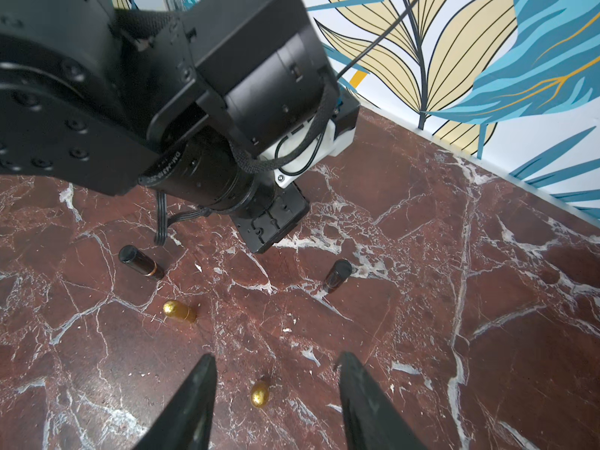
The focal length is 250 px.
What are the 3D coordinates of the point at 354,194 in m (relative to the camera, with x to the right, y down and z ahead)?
(0.084, -0.046, 0.417)

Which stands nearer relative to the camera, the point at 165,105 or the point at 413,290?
the point at 165,105

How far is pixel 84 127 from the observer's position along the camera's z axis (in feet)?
0.282

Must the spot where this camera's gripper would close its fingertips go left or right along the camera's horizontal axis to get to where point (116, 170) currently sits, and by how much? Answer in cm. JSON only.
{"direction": "left", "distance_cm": 7.5}

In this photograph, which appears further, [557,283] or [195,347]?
[557,283]

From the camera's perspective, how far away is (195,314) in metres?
0.313

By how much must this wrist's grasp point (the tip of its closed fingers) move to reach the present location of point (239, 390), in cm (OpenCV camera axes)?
(-6.3, 13.0, 19.4)

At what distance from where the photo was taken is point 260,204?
21.3 centimetres

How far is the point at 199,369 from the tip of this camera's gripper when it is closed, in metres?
0.029

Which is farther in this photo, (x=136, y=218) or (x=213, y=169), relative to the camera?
(x=136, y=218)

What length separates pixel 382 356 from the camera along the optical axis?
0.323m

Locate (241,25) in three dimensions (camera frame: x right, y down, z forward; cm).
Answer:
(-2.4, -7.5, 9.8)

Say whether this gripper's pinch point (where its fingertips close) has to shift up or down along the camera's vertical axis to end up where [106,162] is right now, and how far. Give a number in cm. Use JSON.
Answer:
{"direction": "up", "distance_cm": 7.5}

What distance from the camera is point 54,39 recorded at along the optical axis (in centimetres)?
7.2

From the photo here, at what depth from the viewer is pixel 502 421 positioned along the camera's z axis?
0.310m

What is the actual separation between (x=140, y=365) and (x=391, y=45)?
58.0cm

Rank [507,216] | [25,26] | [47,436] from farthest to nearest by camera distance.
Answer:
[507,216], [47,436], [25,26]

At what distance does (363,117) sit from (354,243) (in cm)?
24.5

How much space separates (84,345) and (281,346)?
24.3 cm

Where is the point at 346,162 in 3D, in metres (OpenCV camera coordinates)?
(0.076, -0.100, 0.442)

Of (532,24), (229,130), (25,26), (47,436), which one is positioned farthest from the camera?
(532,24)

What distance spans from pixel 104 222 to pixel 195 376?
385 millimetres

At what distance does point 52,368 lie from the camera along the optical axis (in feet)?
0.899

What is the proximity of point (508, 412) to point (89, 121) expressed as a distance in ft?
1.484

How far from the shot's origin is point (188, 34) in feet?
0.366

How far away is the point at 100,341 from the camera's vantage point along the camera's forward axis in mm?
292

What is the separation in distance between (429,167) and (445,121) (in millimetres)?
97
